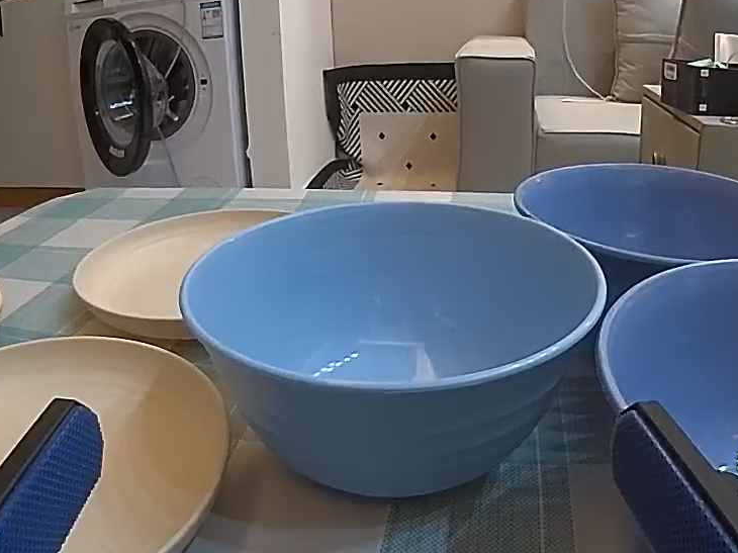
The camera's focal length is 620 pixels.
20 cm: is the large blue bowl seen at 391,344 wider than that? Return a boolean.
false
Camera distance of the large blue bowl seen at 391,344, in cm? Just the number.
30.6
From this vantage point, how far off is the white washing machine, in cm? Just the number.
166.7
